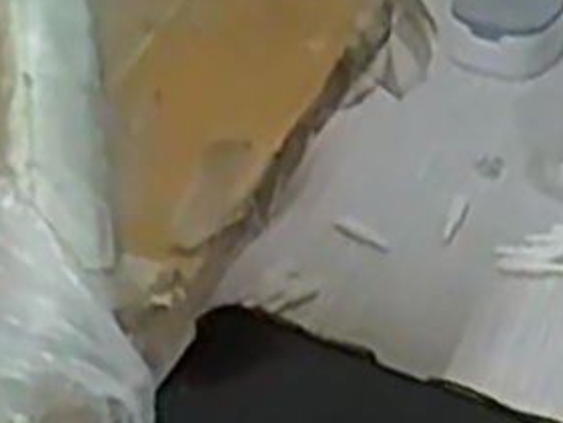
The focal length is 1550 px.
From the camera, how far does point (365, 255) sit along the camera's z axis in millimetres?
642

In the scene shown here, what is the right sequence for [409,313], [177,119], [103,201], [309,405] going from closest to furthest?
1. [103,201]
2. [177,119]
3. [309,405]
4. [409,313]

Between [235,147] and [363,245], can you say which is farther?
[363,245]

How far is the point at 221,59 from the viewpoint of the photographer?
445 millimetres

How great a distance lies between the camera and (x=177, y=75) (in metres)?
0.442

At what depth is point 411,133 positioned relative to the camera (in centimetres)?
70.6

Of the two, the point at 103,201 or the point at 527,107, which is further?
the point at 527,107

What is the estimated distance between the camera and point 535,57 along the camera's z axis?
754mm

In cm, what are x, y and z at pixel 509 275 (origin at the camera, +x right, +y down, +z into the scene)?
(9.2, 2.6, 62.4)

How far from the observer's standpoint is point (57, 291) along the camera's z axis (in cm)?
32.7

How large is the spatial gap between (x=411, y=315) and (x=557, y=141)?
14.3 centimetres

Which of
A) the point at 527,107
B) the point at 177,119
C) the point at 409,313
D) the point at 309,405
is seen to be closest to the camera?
the point at 177,119

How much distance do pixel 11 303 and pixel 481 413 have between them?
259mm

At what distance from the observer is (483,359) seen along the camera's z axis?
0.569m

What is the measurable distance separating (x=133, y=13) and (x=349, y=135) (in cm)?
23.7

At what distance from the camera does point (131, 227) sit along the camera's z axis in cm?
39.4

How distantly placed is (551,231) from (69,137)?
0.297 m

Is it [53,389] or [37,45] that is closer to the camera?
[53,389]

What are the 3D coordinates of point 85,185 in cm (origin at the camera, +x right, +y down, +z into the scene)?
(-4.7, -0.6, 38.9)

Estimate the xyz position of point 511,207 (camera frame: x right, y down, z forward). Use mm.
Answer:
(98, -2, 661)

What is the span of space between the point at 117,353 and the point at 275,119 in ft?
0.395

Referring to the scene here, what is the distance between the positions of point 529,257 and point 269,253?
0.349 ft

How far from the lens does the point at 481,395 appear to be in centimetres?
54.9
